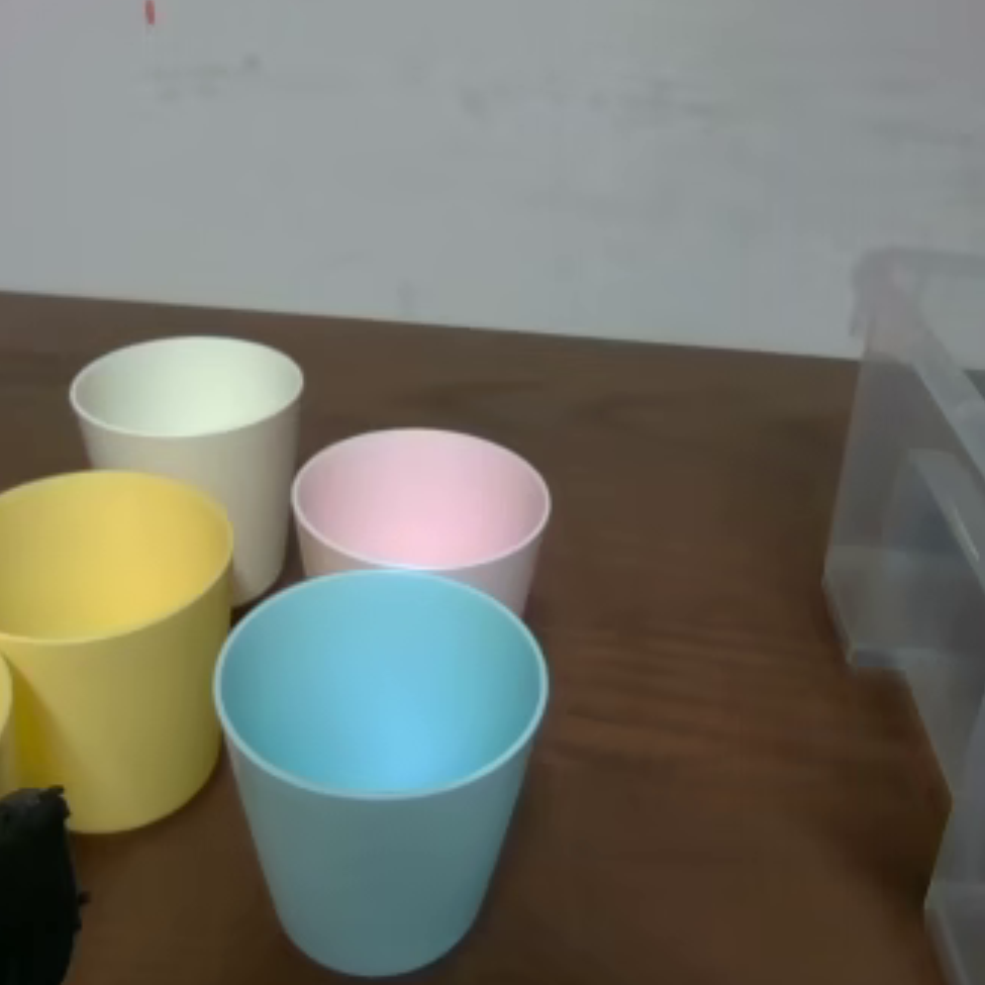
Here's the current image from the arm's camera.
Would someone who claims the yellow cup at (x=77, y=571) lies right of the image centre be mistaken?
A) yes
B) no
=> A)
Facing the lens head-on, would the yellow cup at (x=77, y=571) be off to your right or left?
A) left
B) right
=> B)
